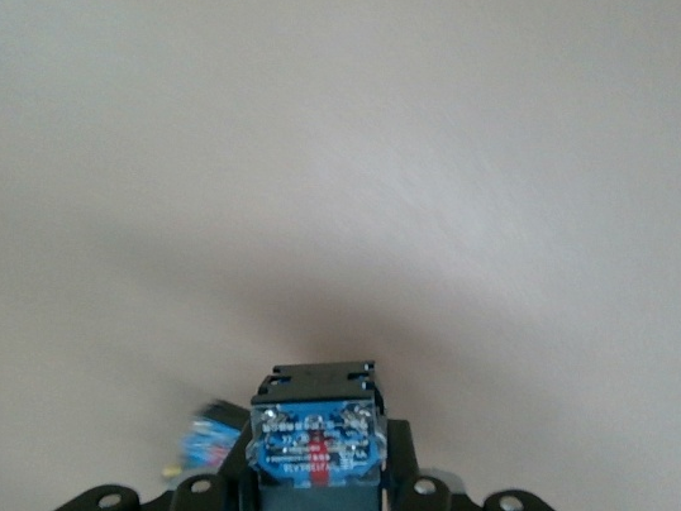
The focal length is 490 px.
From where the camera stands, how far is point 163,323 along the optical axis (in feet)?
0.872

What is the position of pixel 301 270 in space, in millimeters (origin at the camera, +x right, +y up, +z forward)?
(-20, -8, 256)

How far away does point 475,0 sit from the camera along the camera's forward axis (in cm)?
24.1

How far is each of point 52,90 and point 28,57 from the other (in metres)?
0.022

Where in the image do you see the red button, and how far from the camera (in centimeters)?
[317,437], 12.3 centimeters

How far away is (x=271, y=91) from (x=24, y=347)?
19.5 centimetres

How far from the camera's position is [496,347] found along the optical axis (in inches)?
9.65

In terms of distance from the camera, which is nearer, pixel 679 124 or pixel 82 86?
pixel 679 124

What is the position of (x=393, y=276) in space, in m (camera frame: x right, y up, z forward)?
(0.027, -0.011, 0.250)

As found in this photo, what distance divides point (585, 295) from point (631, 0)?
0.144 metres

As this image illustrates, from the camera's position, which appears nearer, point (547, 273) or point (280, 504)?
point (280, 504)

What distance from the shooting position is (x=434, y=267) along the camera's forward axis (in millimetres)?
248

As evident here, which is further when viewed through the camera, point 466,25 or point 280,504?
point 466,25

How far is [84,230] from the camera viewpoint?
0.270 m

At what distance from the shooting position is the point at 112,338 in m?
0.270

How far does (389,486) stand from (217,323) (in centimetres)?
16.0

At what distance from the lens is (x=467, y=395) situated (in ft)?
0.812

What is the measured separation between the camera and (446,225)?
246 mm
